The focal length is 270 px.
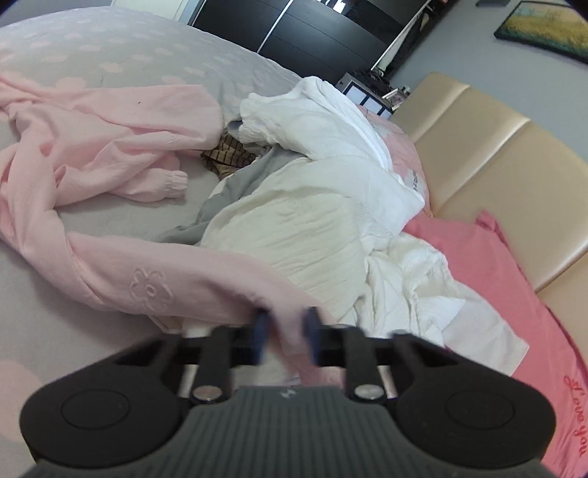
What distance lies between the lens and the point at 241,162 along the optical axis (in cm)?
39.8

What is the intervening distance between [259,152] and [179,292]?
28.4cm

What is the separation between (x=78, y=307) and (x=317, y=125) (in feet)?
1.089

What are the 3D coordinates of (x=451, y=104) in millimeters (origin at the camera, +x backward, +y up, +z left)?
(-983, 655, -748)

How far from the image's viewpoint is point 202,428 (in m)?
0.043

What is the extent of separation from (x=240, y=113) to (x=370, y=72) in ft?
6.540

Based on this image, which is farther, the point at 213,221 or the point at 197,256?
the point at 213,221

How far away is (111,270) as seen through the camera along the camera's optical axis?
0.444 feet

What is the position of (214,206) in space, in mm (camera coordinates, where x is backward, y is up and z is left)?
(-304, 46, 85)

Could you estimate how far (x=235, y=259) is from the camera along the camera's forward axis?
147 mm

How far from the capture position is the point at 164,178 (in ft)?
1.016

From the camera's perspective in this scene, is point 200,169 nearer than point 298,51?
Yes

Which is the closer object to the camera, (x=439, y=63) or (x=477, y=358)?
(x=477, y=358)

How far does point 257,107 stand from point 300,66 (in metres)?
2.124

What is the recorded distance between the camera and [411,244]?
41.0 cm

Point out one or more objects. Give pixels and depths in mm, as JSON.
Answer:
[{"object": "cream headboard", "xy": [496, 158], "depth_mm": 666}, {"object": "pink pillow", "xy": [514, 294], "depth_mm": 347}]

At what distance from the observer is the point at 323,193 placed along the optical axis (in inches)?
10.00

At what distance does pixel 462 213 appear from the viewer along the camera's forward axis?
2.434ft
